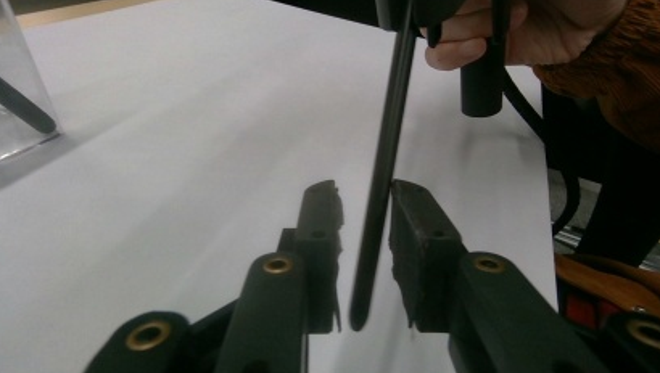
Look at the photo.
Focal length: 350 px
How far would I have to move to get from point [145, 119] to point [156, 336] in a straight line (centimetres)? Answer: The distance is about 23.8 cm.
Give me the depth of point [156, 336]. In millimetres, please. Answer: Maybe 57 mm.
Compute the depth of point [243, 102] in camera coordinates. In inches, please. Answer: It's roughly 11.6 in from the lens.
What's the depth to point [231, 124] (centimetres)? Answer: Its depth is about 26.7 cm.
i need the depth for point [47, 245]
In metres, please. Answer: Somewhere near 0.166 m.
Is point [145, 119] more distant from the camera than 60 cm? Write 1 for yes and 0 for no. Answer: 0
